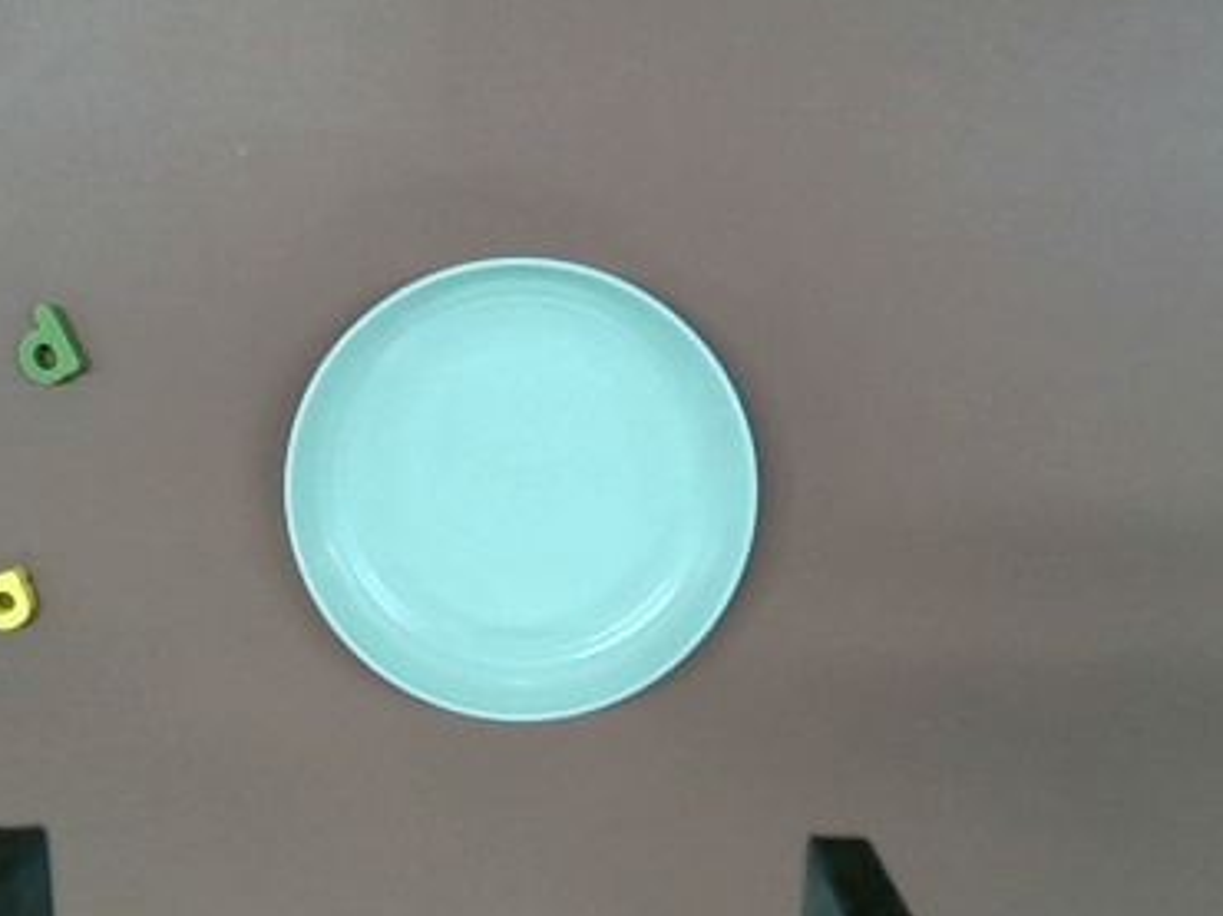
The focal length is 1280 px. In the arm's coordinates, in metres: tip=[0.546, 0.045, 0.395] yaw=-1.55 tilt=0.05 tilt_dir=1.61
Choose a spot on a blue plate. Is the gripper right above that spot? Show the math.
Blue plate: pixel (520, 451)
Where the gripper would land: (537, 430)
Gap right in the picture ~ -0.007 m
Gap up in the picture ~ -0.009 m
Picture right, in the arm's axes = (cos(yaw), sin(yaw)) = (cos(-1.55), sin(-1.55)) = (0.021, -1.000)
Picture up, in the arm's axes = (-sin(yaw), cos(yaw)) = (1.000, 0.021)
Move = gap right * picture right + gap up * picture up = -0.007 * (0.021, -1.000) + (-0.009) * (1.000, 0.021) = (-0.009, 0.007) m
New position = tip + move = (0.546, 0.045) + (-0.009, 0.007) = (0.537, 0.052) m
Length of the move = sqrt((-0.009)**2 + 0.007**2) = 0.011 m
Lined up (within 0.02 m)? 0.011 < 0.02, so yes
